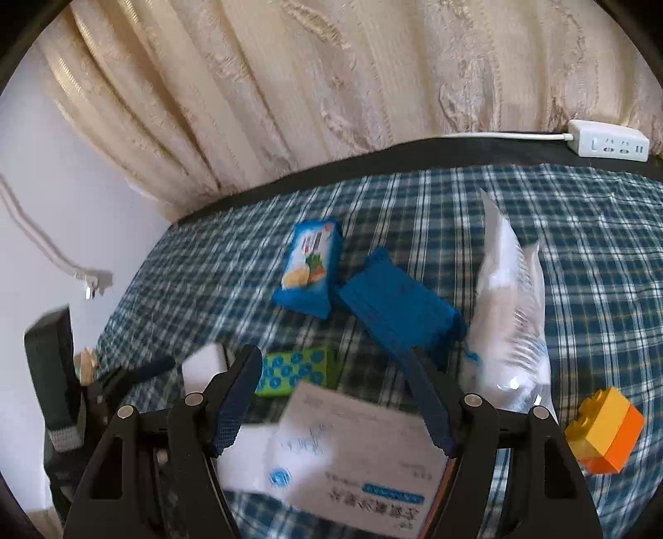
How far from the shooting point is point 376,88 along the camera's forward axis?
0.258m

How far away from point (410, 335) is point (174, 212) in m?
0.649

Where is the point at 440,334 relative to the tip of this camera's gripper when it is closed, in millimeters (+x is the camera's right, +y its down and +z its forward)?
(60, -6, 5)

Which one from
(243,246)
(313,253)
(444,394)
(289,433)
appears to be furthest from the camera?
(243,246)

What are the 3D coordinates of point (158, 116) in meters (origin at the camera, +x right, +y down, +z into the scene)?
(-0.301, -0.285, 0.294)

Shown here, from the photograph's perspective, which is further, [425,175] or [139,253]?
[139,253]

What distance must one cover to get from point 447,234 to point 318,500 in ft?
0.690

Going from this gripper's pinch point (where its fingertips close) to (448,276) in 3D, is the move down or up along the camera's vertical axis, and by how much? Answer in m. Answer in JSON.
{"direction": "up", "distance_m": 0.040}

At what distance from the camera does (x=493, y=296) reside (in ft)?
0.360

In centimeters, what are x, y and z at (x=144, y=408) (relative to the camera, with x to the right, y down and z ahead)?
(-22.7, 15.5, 21.9)

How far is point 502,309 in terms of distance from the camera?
10.2 centimetres

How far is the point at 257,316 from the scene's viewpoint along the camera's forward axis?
0.235 m

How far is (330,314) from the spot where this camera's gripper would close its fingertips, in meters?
0.072

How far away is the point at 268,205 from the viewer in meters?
0.382

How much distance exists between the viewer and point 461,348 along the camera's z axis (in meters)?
0.141

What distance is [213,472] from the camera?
0.047 m

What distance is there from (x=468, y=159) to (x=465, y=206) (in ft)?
0.318

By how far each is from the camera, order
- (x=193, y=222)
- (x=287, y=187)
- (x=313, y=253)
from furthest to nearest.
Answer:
(x=193, y=222) → (x=287, y=187) → (x=313, y=253)

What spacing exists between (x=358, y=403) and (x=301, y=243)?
0.165 meters

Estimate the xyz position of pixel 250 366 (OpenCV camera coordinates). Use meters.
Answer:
(-0.034, 0.035, 0.098)

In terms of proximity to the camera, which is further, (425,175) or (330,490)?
(425,175)

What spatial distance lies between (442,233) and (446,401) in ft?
0.543

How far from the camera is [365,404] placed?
11.1cm

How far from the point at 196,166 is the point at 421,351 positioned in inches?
20.10

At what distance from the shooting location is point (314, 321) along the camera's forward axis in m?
0.204

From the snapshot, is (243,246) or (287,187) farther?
(287,187)

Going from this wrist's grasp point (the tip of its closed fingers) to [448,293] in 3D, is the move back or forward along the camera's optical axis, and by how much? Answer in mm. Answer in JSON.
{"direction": "forward", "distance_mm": 39}
